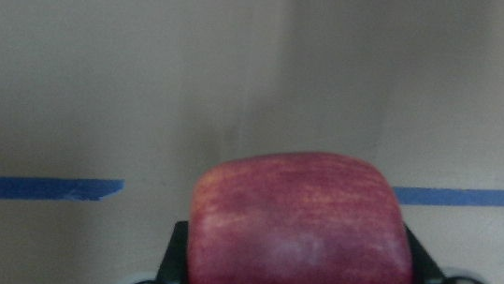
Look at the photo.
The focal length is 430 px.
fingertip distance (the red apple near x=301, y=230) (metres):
0.013
